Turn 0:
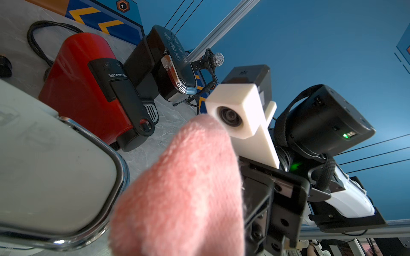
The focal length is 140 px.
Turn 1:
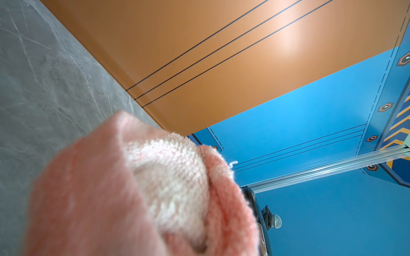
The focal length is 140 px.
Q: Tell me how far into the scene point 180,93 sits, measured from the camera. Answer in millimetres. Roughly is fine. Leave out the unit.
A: 486
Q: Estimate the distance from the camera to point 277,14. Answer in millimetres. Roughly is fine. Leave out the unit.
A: 347
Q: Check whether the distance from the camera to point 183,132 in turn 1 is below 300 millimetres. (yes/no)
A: No
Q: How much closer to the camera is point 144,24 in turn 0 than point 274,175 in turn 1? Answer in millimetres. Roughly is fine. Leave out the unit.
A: 244
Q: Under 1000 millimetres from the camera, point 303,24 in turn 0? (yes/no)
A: Yes
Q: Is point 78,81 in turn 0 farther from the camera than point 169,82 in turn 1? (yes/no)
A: No
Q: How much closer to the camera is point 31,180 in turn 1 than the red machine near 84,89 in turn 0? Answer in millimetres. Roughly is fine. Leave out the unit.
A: 51
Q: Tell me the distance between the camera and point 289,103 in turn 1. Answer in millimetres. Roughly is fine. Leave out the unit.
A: 523
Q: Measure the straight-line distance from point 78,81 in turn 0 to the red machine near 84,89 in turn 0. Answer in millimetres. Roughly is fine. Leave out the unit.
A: 17
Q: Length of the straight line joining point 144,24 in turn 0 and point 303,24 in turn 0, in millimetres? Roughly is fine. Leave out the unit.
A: 674
